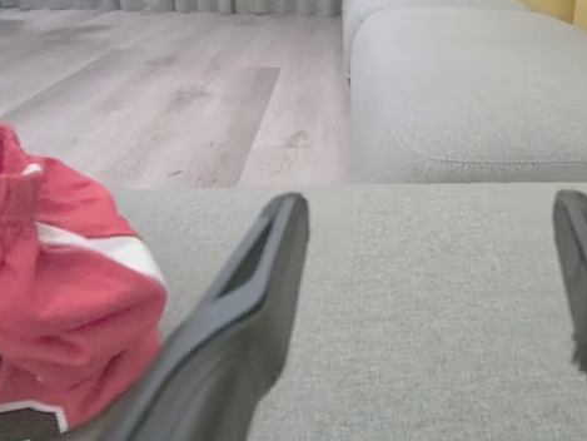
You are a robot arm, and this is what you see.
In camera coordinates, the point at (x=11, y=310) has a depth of 22.8 centimeters.
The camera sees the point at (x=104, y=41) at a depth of 287.5 centimeters.
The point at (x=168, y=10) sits 371.0 centimeters from the camera.
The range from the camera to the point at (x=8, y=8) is 374.7 centimeters.
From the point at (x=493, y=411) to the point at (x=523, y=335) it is 5.3 centimeters.
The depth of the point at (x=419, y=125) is 72.4 centimeters.
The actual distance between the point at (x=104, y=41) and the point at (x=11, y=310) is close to 286.6 centimeters.
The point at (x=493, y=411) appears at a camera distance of 25.6 centimeters.
